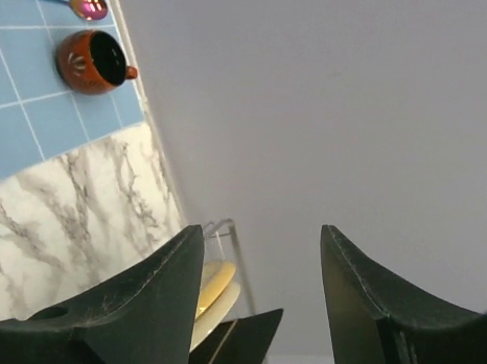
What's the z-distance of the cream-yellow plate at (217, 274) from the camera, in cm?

That's 44.2 centimetres.

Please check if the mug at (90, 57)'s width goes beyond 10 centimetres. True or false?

False.

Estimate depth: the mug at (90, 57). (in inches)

Approximately 19.6 inches.

